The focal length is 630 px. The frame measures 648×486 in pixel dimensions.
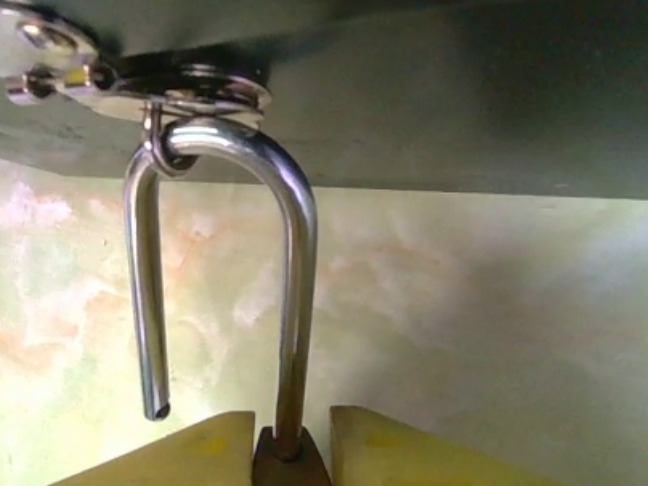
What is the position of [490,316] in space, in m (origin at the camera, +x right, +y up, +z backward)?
(0.027, -0.012, -0.105)

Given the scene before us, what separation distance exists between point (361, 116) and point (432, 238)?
4.7 cm

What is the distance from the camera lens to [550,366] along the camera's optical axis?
0.323 ft

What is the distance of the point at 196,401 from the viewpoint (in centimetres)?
13.7

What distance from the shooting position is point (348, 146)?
0.277 ft

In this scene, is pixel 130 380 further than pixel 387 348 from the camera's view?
Yes

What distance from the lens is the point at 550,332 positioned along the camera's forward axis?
99mm

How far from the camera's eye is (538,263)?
3.99 inches

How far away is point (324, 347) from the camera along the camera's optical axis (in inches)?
4.77

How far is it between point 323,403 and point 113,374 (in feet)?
0.205

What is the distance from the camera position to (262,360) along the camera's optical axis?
12.9 cm

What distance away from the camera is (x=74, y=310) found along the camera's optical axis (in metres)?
0.167

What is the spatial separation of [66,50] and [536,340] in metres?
0.080

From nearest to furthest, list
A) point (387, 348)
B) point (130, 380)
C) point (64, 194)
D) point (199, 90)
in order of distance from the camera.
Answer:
point (199, 90) < point (387, 348) < point (130, 380) < point (64, 194)

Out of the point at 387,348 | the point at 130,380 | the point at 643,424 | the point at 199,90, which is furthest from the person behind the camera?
the point at 130,380

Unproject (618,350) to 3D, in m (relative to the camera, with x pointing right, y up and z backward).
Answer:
(0.042, -0.015, -0.094)

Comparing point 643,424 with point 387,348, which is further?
point 387,348

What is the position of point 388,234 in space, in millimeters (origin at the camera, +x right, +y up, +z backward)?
(12, 2, -117)

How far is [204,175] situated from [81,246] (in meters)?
0.054

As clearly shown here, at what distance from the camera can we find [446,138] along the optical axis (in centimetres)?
7.4

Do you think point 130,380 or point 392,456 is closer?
point 392,456
